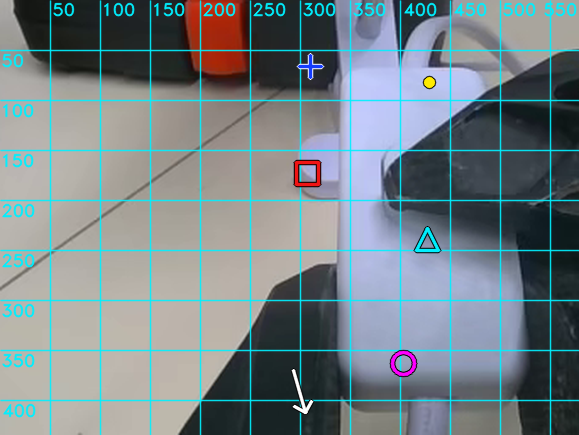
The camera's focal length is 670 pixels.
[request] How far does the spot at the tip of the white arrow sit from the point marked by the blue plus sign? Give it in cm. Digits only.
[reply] 31.3
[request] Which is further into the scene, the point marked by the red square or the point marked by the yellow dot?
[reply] point marked by the red square
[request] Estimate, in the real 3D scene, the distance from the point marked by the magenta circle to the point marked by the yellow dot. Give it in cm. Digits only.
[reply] 3.8
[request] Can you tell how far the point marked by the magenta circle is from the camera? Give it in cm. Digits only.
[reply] 7.8
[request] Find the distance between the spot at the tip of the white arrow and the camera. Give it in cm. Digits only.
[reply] 6.5
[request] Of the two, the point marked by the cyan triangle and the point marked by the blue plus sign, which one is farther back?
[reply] point marked by the blue plus sign
